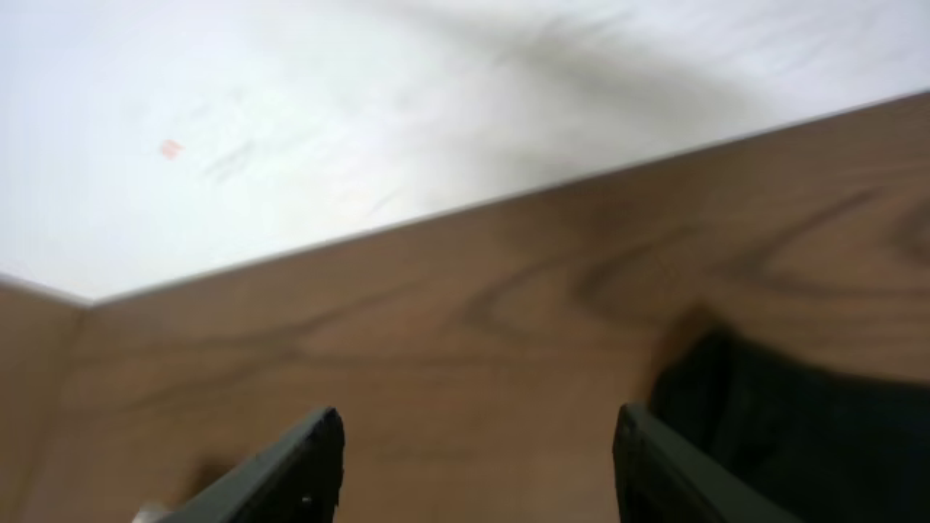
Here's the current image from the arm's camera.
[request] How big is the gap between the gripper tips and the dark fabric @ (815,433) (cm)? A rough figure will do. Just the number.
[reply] 28
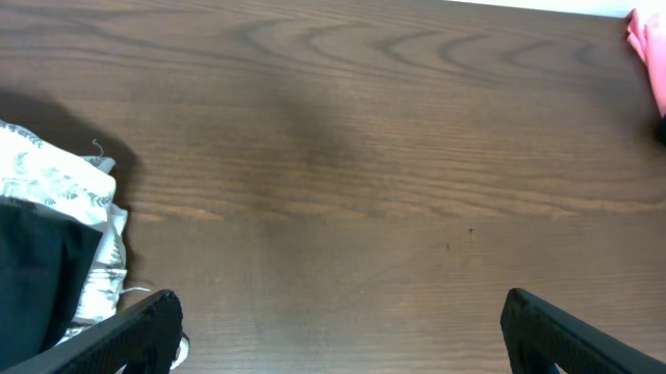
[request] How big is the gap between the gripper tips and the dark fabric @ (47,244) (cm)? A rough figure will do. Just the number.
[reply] 26
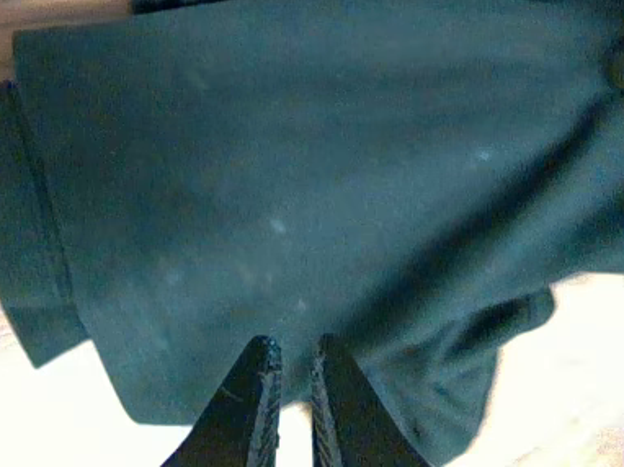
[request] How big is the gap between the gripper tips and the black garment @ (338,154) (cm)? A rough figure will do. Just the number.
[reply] 16
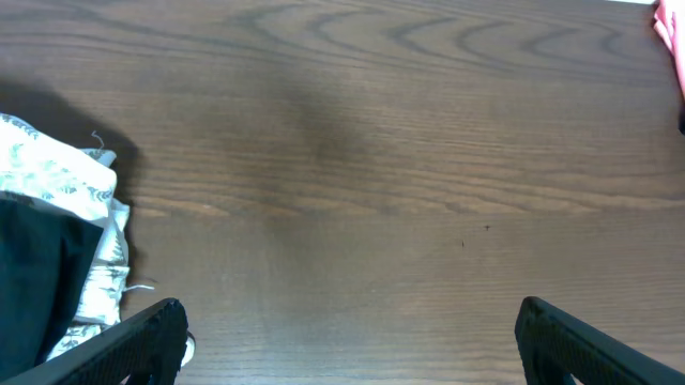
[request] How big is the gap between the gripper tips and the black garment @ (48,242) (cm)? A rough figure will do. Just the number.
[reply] 26
